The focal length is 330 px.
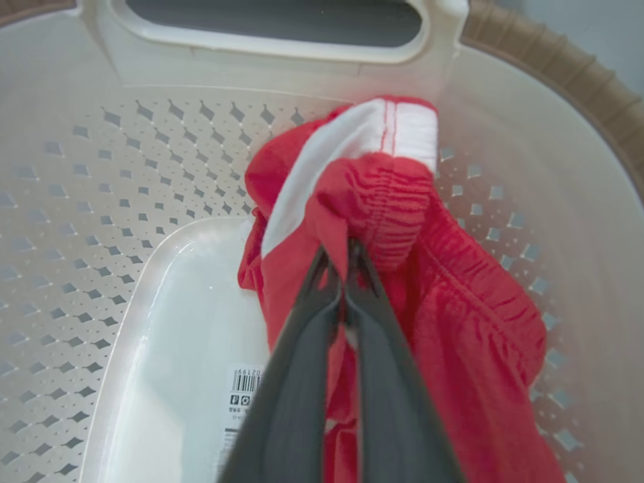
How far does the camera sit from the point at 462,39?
97 mm

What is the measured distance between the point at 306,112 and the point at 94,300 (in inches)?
6.23

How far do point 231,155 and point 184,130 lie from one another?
0.079 ft

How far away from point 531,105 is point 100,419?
0.267m

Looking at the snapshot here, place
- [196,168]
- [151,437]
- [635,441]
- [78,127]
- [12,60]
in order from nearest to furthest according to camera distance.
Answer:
[635,441], [12,60], [78,127], [196,168], [151,437]

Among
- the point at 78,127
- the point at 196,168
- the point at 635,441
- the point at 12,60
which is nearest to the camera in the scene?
the point at 635,441

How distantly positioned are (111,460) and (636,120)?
0.293m

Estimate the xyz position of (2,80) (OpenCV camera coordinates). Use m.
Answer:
(-0.108, -0.055, 0.108)

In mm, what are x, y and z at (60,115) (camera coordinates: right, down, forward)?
(-101, -49, 126)

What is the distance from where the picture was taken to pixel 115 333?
20.1cm

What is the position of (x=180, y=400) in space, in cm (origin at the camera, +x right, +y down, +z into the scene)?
(-9.4, 10.5, 21.1)

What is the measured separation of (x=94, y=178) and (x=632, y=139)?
203 mm

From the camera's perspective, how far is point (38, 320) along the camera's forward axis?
0.153 metres

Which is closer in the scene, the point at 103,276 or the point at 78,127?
the point at 78,127

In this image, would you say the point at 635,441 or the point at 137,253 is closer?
the point at 635,441

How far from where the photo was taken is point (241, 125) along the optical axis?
147 mm

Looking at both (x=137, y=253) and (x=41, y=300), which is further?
(x=137, y=253)

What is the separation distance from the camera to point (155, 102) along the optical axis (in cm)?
13.5

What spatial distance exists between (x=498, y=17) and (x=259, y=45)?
76mm

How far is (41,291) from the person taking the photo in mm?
153

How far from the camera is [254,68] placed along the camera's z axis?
0.397ft

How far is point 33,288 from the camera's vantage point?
14.9cm

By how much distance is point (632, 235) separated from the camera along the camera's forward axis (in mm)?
84
